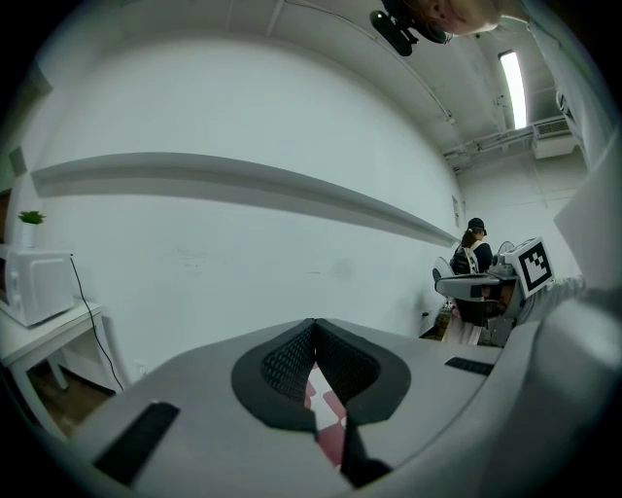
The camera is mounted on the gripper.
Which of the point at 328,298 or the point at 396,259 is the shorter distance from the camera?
The point at 328,298

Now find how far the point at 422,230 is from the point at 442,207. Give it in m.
Approx. 0.54 metres

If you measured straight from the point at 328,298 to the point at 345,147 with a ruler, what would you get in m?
Approx. 0.96 metres

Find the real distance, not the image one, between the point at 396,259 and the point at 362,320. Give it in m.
Approx. 0.62 metres

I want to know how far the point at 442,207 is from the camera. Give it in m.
Approx. 1.52 metres

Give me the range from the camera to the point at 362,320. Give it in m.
Approx. 1.03 metres

